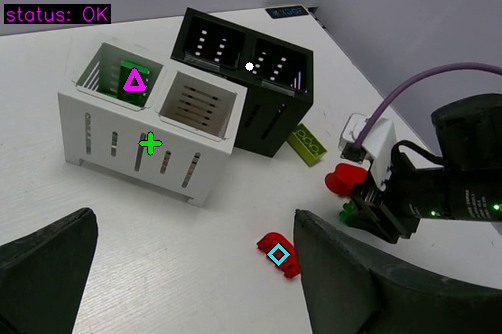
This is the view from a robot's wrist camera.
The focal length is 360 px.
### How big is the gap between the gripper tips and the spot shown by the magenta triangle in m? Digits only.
0.32

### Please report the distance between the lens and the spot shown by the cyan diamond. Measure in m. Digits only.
0.45

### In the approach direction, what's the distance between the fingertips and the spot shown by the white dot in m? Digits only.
0.32

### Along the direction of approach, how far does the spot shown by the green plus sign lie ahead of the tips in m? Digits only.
0.19

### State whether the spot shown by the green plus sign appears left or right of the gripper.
left

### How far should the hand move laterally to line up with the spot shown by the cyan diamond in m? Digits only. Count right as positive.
0.10

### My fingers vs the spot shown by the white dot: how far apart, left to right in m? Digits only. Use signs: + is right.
0.06

